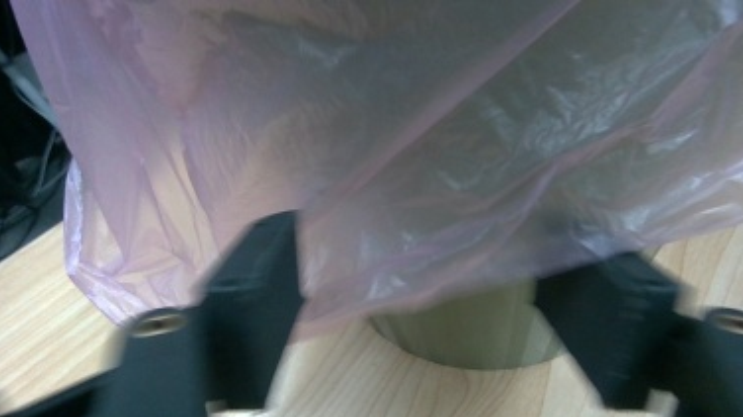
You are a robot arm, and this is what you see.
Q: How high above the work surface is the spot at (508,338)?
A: 3.1 cm
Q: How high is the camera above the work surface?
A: 19.9 cm
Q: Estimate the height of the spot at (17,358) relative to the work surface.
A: 0.0 cm
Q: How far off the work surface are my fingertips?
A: 10.9 cm
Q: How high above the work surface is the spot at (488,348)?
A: 2.4 cm
